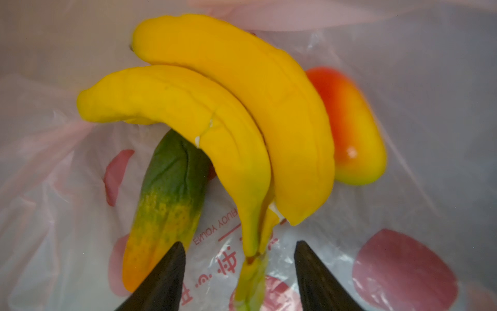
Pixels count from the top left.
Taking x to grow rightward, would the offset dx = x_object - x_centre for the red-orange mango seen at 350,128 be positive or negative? positive
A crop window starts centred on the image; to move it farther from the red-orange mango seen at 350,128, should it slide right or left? left
